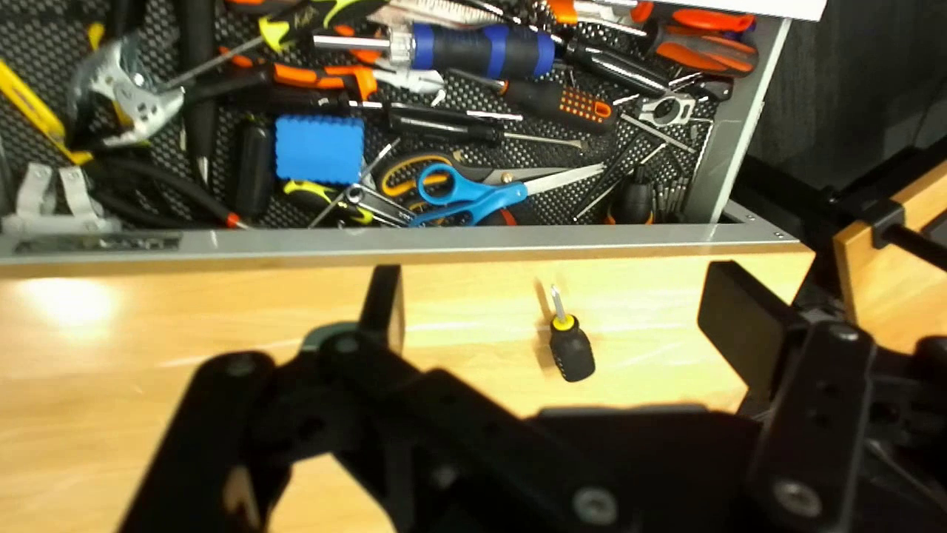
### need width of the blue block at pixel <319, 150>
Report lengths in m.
0.070 m

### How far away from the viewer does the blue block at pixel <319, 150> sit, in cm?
44.1 cm

